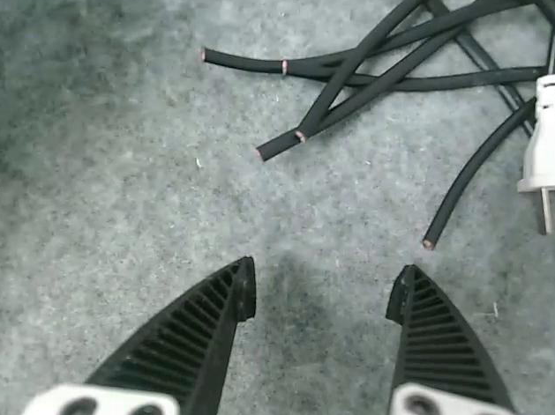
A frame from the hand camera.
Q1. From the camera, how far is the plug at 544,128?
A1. 130 millimetres

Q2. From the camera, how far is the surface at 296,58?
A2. 145 millimetres

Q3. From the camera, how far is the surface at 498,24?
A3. 146 millimetres

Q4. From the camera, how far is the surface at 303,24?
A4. 146 millimetres

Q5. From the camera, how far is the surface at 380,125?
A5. 143 millimetres

